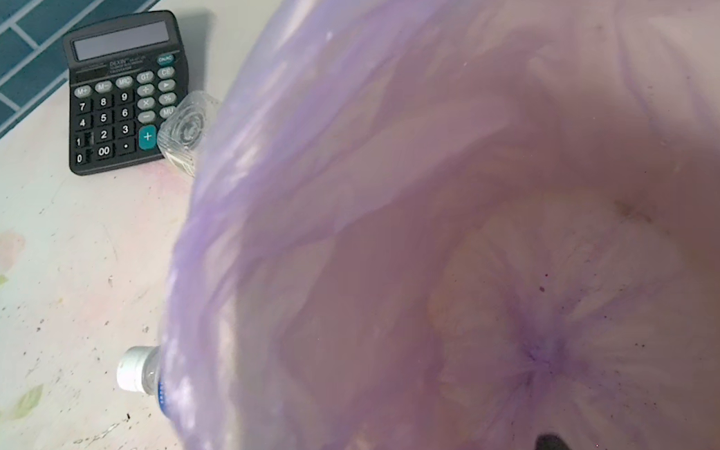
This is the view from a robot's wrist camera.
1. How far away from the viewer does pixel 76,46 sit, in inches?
That's 19.5 inches.
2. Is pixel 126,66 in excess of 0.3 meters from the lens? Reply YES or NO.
YES
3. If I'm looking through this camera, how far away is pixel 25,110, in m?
0.575 meters.
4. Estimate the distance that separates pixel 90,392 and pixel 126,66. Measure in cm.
Roughly 29.2 centimeters in a straight line.
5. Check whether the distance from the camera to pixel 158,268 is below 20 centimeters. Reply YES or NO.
NO
